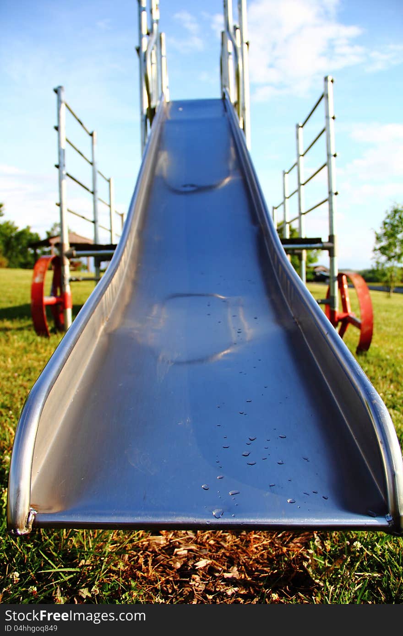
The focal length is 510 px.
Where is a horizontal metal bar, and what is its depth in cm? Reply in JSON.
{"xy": [88, 253], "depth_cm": 366.3}
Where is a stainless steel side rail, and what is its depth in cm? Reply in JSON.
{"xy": [71, 350], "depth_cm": 185.7}
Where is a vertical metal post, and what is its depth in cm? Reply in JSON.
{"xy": [64, 210], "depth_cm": 368.8}
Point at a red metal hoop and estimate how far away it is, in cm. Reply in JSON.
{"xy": [349, 313], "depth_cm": 385.3}
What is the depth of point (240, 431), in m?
1.81
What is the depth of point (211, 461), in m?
1.71
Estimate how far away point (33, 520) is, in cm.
152.8
